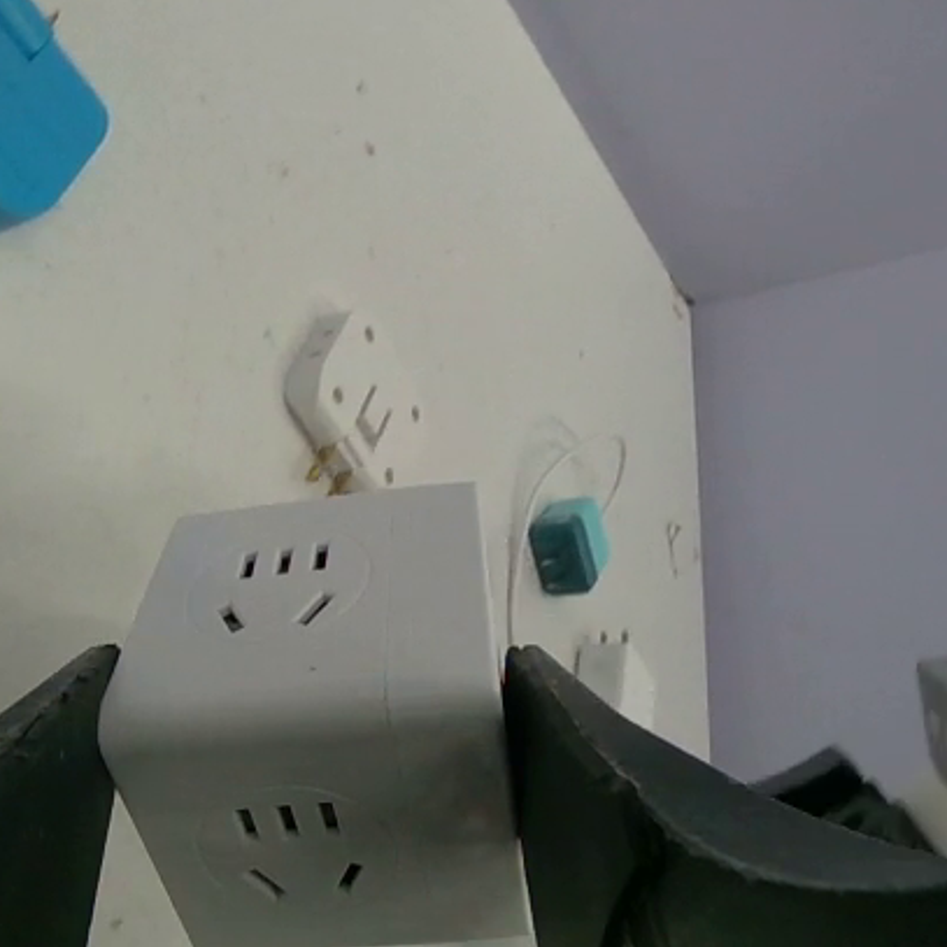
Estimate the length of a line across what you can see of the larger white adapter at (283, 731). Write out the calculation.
Actual span ~ 5.6 cm
Edge pixels: (104, 751), (499, 707)
Span in the image = sqrt((499 - 104)**2 + (751 - 707)**2) = 397 px
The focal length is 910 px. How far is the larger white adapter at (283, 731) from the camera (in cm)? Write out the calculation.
Distance = focal length * actual span / span in the image = 910 * 5.6 / 397 = 12.8 cm
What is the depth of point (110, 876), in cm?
23.1
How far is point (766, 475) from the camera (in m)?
0.838
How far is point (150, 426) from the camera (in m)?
0.262
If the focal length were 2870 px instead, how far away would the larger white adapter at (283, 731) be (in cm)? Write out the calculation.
Distance = focal length * actual span / span in the image = 2870 * 5.6 / 397 = 40.5 cm
